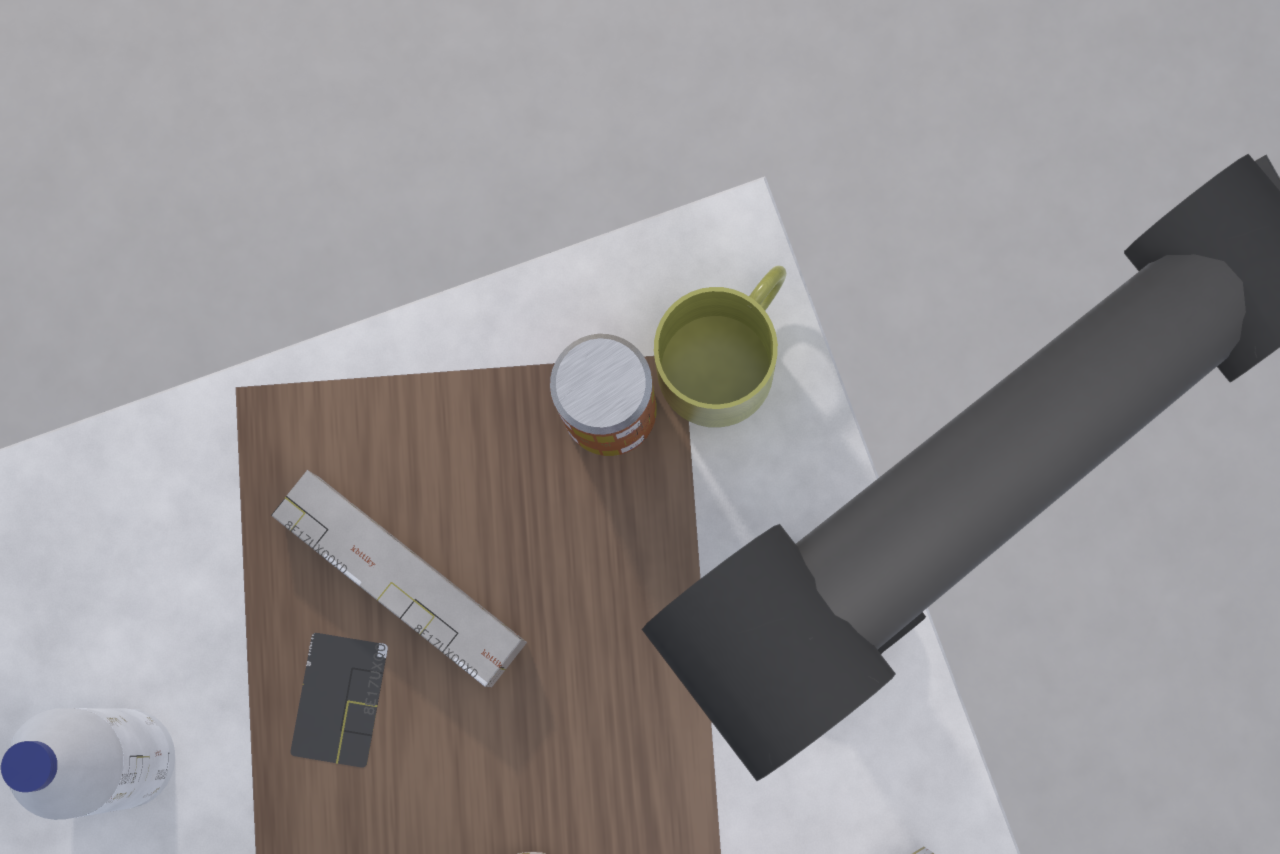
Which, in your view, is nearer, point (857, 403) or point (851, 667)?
point (851, 667)

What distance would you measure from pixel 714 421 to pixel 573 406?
5.08 inches

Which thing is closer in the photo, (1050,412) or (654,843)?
(1050,412)

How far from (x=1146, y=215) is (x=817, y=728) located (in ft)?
5.061

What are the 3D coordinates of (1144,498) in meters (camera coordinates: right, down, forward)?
(0.539, 0.076, 2.181)

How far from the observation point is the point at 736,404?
1.343 meters

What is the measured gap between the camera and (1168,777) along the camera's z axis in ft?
7.023

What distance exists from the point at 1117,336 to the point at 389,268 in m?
1.444

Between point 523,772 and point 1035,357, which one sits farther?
point 523,772

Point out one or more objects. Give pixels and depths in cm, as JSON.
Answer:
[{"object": "mug", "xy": [718, 352], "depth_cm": 143.5}, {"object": "box", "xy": [399, 579], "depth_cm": 138.1}]

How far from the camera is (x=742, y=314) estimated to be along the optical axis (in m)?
1.407

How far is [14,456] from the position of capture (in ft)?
4.747

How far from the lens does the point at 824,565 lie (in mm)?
831

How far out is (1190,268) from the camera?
0.910m

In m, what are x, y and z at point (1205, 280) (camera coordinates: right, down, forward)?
(0.251, -0.065, 0.905)

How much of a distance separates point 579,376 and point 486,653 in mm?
203

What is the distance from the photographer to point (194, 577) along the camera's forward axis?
143.1cm

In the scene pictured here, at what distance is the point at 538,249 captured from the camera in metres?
2.241
